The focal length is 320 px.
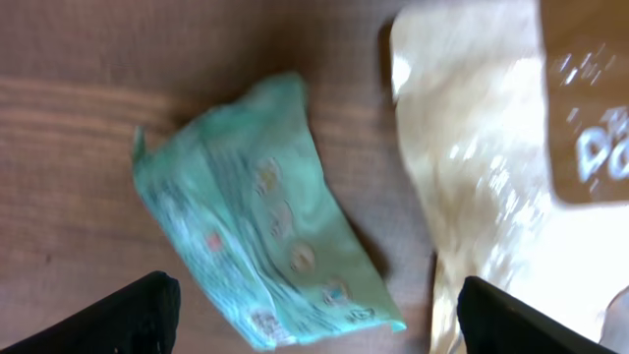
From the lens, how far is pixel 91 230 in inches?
6.43

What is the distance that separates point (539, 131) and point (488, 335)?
0.061 meters

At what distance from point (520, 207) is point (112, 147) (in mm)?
165

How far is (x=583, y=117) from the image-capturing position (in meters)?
0.094

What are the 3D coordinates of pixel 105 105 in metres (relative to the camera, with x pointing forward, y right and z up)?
(0.137, -0.091, 0.031)

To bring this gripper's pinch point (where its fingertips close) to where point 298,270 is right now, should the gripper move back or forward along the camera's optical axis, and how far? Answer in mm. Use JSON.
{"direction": "forward", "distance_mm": 27}

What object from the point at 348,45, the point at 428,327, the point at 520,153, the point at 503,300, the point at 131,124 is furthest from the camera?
the point at 428,327

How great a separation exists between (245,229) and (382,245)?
6.7 centimetres

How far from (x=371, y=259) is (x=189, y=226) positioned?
0.085 meters

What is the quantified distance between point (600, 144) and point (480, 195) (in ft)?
0.119

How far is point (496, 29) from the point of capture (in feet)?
0.325

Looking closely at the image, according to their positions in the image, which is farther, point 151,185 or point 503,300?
point 151,185

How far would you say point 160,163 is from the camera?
11.1 cm

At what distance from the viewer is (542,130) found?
3.77 inches

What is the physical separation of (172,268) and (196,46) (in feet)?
0.369

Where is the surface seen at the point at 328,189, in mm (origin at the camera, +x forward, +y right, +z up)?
(141, 6, -5)

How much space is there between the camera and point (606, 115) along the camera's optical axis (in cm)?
9.3

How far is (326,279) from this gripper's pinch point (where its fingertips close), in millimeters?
32

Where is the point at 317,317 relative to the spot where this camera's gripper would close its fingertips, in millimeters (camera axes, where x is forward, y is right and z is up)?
(35, 2, -23)

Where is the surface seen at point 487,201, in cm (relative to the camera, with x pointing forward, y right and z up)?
(10.5, 5.7, -0.8)

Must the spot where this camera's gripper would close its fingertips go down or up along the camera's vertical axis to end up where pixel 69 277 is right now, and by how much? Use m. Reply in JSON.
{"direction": "down", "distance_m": 0.022}

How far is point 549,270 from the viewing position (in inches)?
4.06

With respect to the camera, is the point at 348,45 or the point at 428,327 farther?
the point at 428,327

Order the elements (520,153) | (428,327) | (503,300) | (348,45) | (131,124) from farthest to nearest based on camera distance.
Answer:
(428,327) → (131,124) → (348,45) → (520,153) → (503,300)

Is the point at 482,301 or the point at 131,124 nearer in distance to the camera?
the point at 482,301

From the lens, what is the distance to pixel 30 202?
160mm

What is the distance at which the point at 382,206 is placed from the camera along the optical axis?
0.469ft
